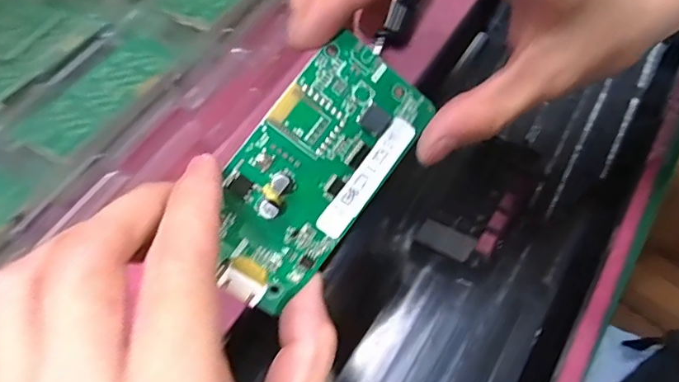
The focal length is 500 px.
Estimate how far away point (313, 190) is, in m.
0.171
